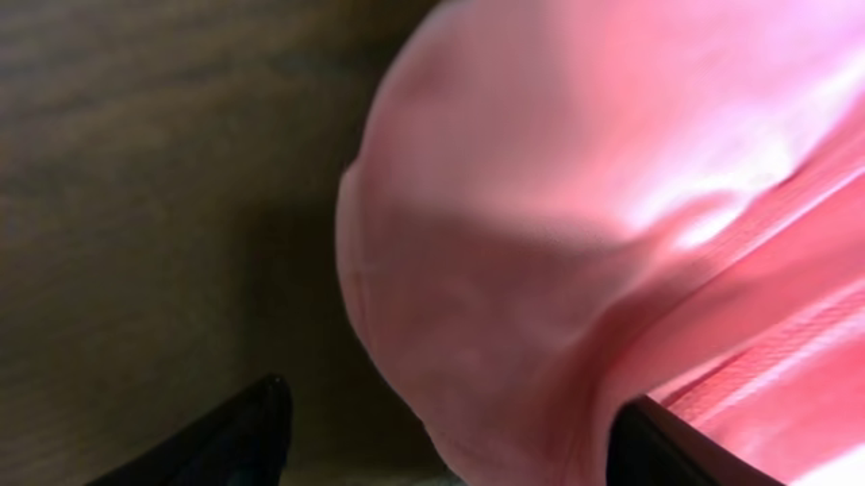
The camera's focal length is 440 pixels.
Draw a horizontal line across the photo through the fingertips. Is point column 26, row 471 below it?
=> yes
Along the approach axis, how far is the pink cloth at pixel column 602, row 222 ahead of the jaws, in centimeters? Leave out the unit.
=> 1.9
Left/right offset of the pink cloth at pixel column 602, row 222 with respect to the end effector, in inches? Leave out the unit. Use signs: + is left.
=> -1.5
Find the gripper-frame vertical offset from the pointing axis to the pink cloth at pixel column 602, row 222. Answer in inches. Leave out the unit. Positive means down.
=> -1.3
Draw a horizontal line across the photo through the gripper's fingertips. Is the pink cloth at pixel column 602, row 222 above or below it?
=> above
